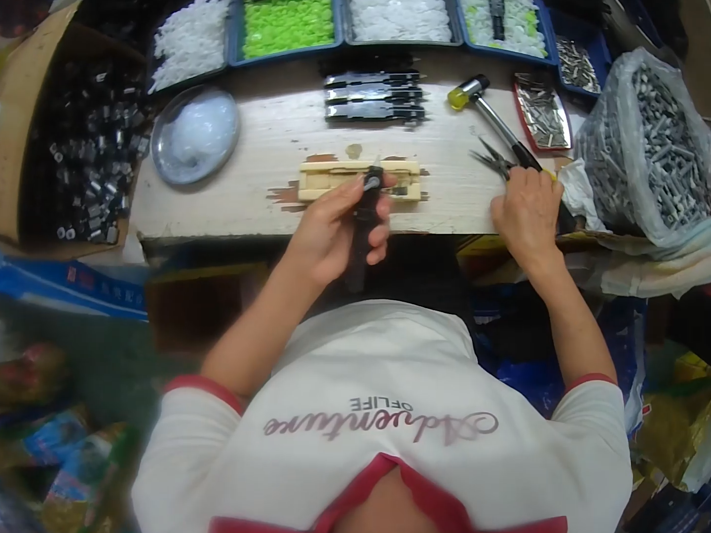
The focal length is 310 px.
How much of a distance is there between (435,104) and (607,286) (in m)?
0.396

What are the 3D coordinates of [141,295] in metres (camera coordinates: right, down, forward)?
(-0.603, 0.091, 0.706)

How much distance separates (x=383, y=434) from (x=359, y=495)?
0.172ft

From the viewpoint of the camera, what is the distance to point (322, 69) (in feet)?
1.069

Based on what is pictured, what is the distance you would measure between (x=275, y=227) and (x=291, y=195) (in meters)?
0.044

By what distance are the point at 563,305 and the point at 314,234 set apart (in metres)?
0.274

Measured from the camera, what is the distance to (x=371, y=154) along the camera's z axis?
0.349 metres

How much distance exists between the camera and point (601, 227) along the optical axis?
1.065ft

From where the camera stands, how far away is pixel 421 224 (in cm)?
35.6

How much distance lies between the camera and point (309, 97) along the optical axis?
1.134 ft

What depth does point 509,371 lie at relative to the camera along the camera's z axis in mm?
726

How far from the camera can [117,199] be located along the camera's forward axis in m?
0.348

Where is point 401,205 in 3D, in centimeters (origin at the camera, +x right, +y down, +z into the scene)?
(5.4, -7.0, 34.8)

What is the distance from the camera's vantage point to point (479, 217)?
352 mm

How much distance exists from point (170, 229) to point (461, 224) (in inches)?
15.31

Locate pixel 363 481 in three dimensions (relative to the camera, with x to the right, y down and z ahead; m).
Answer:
(0.007, 0.146, 0.168)

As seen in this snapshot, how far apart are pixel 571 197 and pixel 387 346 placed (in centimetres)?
30.7

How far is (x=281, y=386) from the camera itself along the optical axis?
0.242 m
